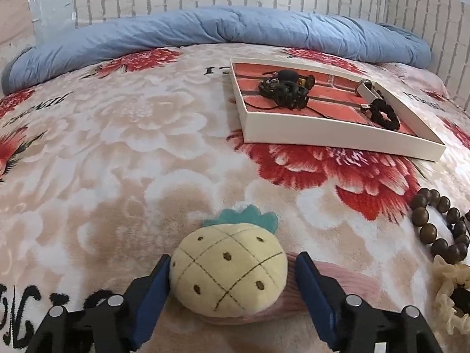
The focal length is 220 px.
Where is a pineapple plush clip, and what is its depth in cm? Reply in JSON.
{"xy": [228, 270], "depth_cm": 9.5}
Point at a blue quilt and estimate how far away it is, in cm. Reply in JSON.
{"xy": [346, 37], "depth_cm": 59.6}
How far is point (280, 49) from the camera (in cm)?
59.4
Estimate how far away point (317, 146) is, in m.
0.220
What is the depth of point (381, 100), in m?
0.279
